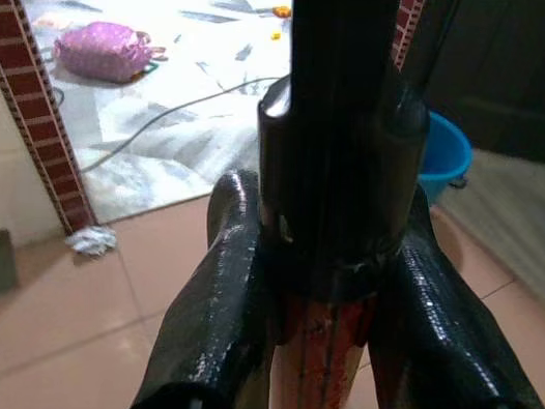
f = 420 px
(1) Need depth of the white scrap at (89,241) from the camera. Use mm. Number only.
Solution: 978
(2) What's the camera's distance to the surface at (19,6)? Use mm. Number only.
Solution: 655
(3) Depth estimate for the surface at (525,298), please. Use mm. Number only.
Solution: 993
